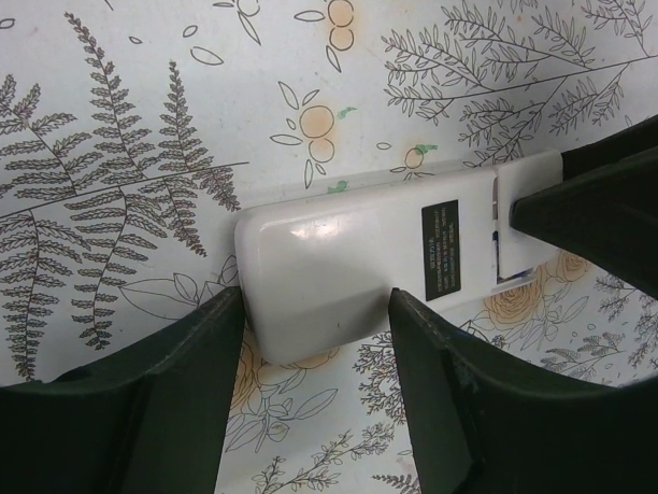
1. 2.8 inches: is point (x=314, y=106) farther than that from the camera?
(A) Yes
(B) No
(A)
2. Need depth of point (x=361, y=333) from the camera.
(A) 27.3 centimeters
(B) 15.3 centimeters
(B)
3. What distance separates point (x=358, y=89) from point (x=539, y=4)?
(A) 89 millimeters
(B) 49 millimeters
(A)
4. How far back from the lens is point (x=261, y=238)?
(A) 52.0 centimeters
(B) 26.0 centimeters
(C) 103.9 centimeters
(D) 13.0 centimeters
(D)
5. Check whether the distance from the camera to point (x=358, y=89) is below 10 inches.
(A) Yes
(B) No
(A)
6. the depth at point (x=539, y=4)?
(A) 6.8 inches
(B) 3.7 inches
(A)
